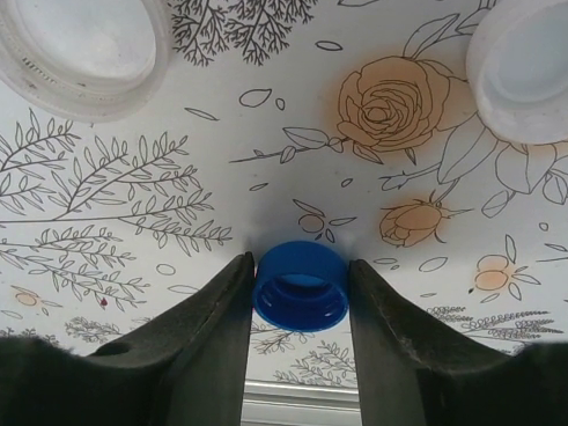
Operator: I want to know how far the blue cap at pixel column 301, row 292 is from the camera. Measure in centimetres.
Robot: around 14.8 cm
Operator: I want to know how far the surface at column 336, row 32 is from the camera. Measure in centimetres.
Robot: around 10.1 cm
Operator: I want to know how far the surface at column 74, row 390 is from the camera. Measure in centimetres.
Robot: around 4.2 cm
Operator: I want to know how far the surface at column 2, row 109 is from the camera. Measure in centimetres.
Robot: around 12.3 cm
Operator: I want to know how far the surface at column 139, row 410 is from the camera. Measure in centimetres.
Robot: around 5.3 cm
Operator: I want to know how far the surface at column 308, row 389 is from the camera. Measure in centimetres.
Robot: around 20.6 cm
